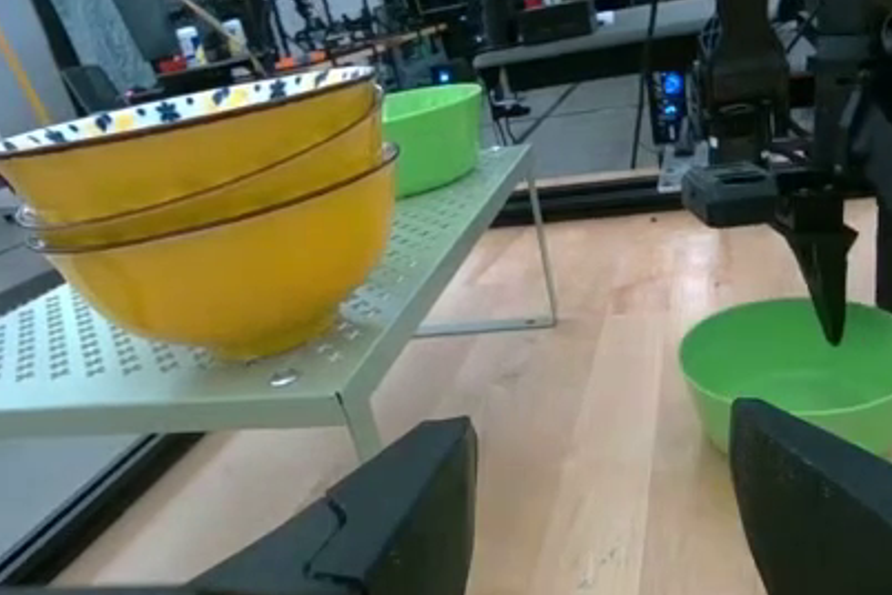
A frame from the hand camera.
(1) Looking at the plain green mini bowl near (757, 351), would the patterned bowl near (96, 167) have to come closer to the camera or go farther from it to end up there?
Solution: farther
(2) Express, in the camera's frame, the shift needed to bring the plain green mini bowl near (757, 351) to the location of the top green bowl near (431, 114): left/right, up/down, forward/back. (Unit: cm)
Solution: 18.4 left, 13.5 up, 0.7 forward
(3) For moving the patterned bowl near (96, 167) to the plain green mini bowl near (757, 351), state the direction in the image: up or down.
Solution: down
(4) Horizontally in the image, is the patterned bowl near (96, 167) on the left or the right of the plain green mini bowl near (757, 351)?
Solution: left
